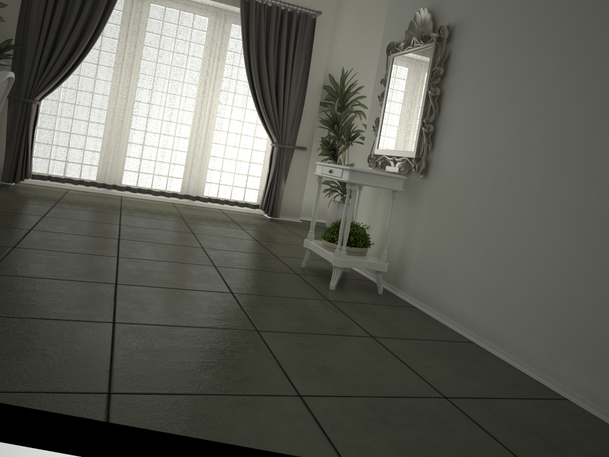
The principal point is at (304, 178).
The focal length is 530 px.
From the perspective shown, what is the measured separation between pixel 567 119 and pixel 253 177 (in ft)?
15.0

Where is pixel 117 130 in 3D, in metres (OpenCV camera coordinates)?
(-2.14, -0.55, 6.00)

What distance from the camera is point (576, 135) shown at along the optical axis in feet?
7.79

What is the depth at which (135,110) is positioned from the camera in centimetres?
603

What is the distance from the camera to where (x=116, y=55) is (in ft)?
19.6

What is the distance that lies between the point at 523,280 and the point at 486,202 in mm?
496

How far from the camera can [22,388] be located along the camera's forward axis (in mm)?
1523

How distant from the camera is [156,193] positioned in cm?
616

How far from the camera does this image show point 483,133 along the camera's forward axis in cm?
299

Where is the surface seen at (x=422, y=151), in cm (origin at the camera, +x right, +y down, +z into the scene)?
(78, -18, 347)

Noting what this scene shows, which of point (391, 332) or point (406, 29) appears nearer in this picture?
point (391, 332)

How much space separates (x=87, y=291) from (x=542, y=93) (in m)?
2.42

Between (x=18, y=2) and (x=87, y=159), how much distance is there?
5.92 ft

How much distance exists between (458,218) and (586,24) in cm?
122

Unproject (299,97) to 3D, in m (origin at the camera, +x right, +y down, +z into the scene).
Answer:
(-0.06, -1.01, 6.56)

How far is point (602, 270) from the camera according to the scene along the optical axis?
7.04ft

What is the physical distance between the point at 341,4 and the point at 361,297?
4.92m

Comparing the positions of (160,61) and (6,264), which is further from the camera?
(160,61)

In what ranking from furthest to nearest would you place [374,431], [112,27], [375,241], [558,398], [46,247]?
1. [112,27]
2. [375,241]
3. [46,247]
4. [558,398]
5. [374,431]

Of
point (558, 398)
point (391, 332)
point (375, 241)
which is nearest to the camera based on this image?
point (558, 398)

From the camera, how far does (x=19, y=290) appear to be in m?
2.36

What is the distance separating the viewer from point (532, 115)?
8.69 ft

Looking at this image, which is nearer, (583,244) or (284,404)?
(284,404)
